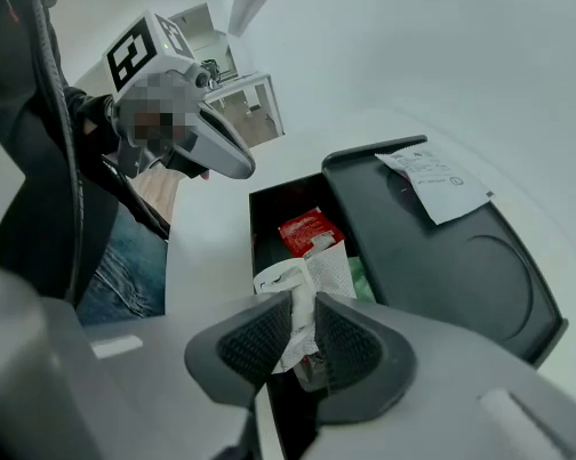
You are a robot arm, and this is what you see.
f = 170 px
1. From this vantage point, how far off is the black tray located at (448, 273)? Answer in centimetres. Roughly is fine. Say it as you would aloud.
nine centimetres
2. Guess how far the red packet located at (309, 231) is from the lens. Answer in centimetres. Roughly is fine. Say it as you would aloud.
twenty centimetres
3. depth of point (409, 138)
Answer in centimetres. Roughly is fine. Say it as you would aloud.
fifteen centimetres
